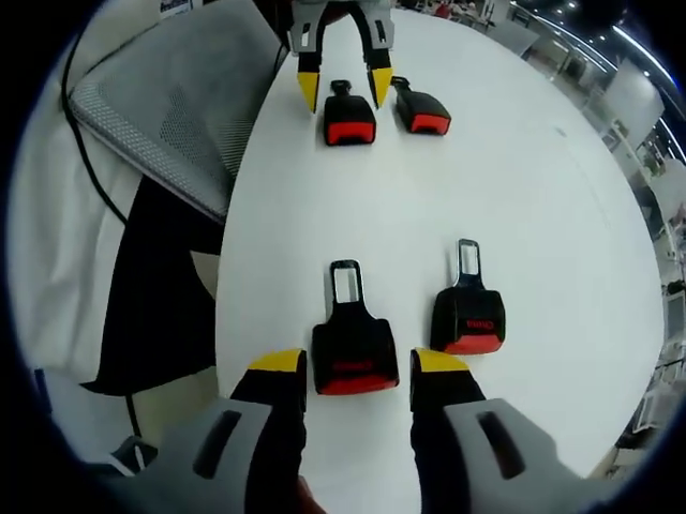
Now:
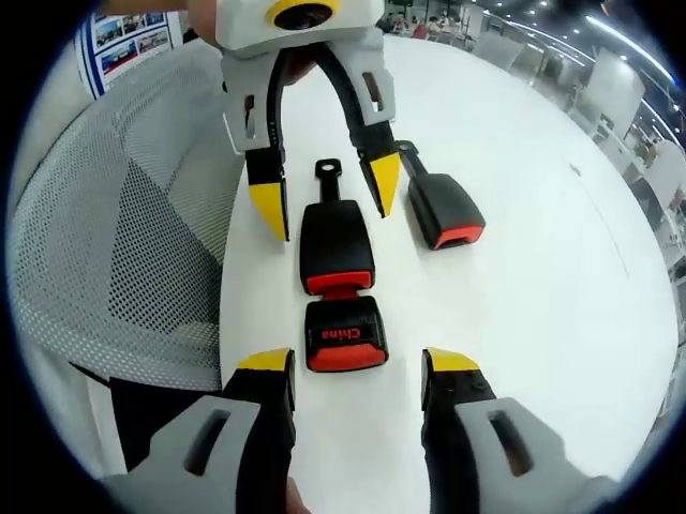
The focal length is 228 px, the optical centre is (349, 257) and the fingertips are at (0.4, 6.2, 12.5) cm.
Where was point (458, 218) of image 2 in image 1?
[429, 110]
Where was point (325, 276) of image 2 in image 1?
[342, 124]
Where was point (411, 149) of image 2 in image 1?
[404, 82]
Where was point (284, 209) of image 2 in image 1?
[316, 91]
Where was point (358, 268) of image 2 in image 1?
[366, 121]
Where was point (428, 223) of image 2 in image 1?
[407, 115]
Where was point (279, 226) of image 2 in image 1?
[311, 99]
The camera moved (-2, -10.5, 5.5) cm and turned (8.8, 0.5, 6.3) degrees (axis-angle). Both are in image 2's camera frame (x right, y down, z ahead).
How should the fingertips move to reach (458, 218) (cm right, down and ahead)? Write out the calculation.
In image 1: (429, 110)
Lens distortion: too large to triangulate
Estimated depth ≈ 17.4 cm
Right of the camera ≈ 9.1 cm
Down from the camera ≈ -3.3 cm
Offset = (right, down, depth) - fingertips = (9.1, -3.3, 17.4) - (0.4, 6.2, 12.5) = (8.7, -9.5, 4.9) cm
Between the fingers? no
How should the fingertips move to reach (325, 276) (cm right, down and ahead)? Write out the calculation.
In image 1: (342, 124)
Lens distortion: too large to triangulate
Estimated depth ≈ 14.9 cm
Right of the camera = (x - centre x) * depth / focal length = (325 - 349) * 14.9 / 228 = -1.6 cm
Down from the camera = (y - centre y) * depth / focal length = (276 - 257) * 14.9 / 228 = 1.2 cm
Offset = (right, down, depth) - fingertips = (-1.6, 1.2, 14.9) - (0.4, 6.2, 12.5) = (-2.0, -5.0, 2.4) cm
Between the fingers? no
